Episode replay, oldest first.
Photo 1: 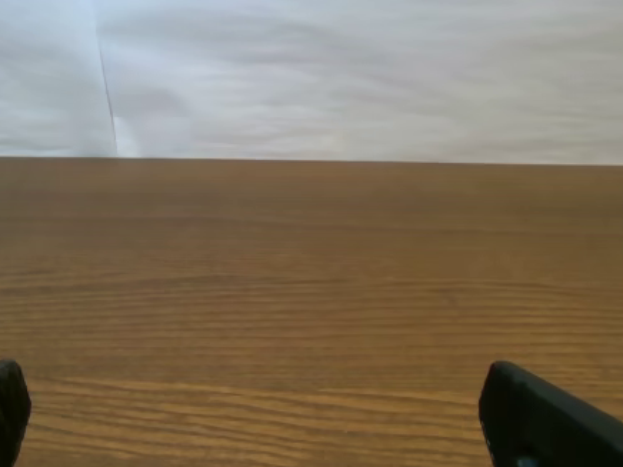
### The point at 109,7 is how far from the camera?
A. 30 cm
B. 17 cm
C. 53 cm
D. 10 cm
C.

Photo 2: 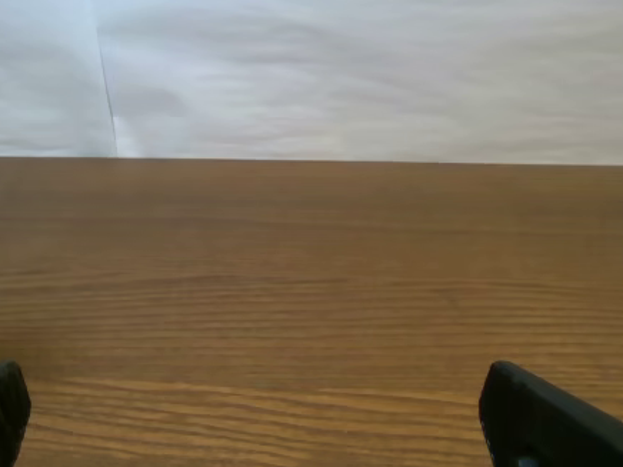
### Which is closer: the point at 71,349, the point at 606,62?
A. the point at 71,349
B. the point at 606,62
A.

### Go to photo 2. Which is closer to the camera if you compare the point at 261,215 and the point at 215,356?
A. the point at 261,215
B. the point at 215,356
B.

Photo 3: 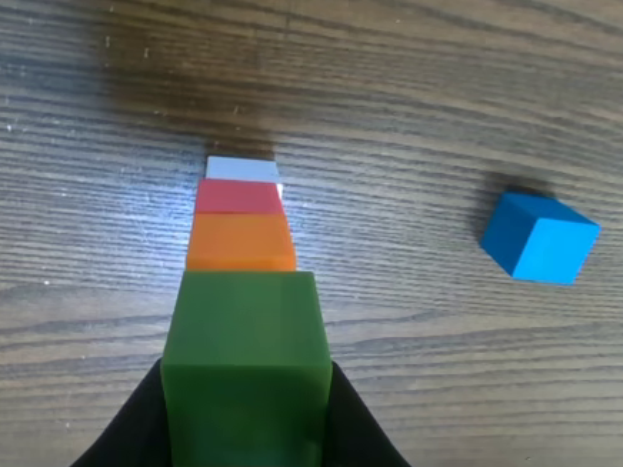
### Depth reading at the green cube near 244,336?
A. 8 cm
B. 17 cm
A.

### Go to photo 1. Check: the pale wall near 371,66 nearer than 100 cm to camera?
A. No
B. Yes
B.

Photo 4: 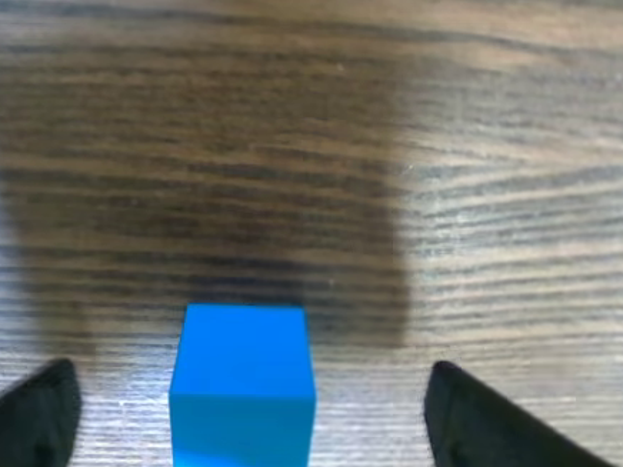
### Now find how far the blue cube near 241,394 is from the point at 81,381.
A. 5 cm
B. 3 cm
A.

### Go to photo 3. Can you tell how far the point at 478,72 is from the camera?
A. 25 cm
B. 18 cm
B.

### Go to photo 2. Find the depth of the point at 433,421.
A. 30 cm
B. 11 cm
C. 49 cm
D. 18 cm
A.

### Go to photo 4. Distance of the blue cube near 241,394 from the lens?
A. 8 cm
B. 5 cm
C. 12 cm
A.

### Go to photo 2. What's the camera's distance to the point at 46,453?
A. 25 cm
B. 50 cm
A.

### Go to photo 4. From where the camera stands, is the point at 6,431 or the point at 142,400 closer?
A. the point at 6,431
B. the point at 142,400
A.

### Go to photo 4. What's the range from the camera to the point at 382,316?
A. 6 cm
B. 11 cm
B.

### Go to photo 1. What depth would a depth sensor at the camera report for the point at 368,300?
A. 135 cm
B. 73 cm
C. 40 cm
C.

